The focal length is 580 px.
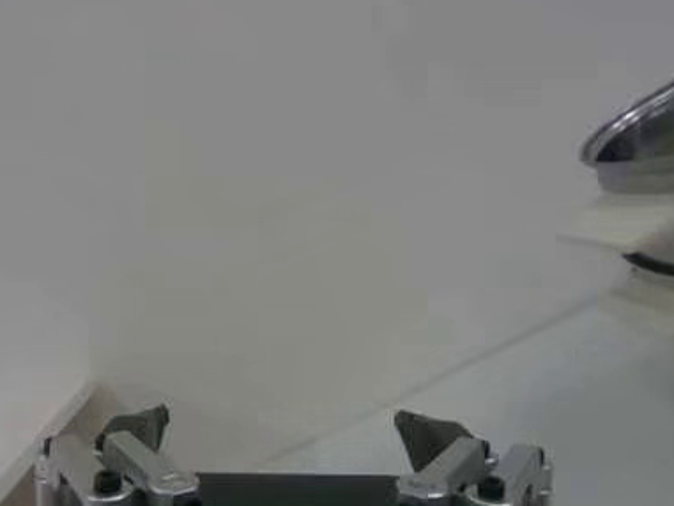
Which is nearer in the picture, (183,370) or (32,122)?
(32,122)

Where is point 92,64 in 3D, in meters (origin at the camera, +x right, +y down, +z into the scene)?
(-0.255, -0.197, 0.587)

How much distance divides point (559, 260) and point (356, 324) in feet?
0.78

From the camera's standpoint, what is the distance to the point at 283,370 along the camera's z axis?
2.256ft

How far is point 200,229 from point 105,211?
0.11 m

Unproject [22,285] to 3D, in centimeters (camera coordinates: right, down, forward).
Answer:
(-36.3, 3.7, 63.0)

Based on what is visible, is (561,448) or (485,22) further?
(485,22)

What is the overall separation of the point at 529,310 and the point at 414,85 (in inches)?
11.26

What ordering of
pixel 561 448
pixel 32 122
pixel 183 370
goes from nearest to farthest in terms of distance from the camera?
pixel 561 448 → pixel 32 122 → pixel 183 370

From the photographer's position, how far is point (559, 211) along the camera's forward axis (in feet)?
2.23

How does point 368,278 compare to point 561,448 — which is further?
point 368,278

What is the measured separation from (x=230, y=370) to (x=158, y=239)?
178 millimetres

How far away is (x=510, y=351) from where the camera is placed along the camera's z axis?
2.229ft

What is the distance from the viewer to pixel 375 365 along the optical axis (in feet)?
2.28

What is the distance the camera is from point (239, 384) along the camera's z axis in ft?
2.25

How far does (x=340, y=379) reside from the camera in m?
0.70

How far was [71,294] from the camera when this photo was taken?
0.64m

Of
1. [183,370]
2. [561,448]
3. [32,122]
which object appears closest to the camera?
[561,448]

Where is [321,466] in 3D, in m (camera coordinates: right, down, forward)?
(-0.019, 0.236, 0.639)

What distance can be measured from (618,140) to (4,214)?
1.958ft

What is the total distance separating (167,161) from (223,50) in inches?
5.13

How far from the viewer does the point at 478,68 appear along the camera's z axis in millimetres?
635

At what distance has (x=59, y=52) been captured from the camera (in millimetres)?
580
